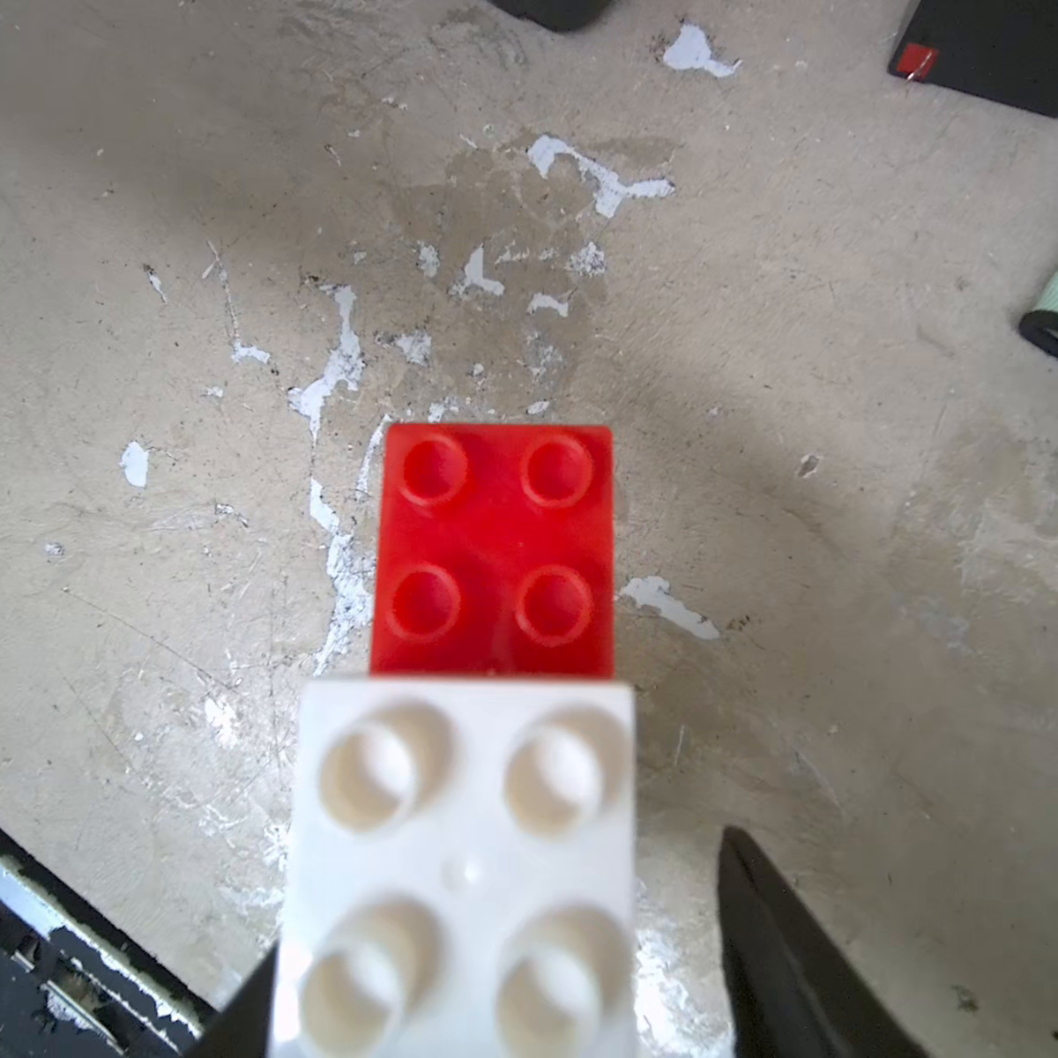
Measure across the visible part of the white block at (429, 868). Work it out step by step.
Physical size ≈ 3.3 cm
Edge pixels: (288, 868), (633, 868)
Size in pixels = 633 - 288 = 345 px
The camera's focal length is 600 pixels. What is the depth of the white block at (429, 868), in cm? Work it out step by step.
Distance from the camera = focal length · physical size / size in pixels = 600 · 3.3 / 345 = 5.7 cm
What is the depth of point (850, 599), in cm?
20.5
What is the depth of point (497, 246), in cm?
23.8
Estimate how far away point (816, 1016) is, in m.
0.062
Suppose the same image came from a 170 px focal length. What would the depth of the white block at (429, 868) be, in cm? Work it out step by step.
Distance from the camera = focal length · physical size / size in pixels = 170 · 3.3 / 345 = 1.6 cm
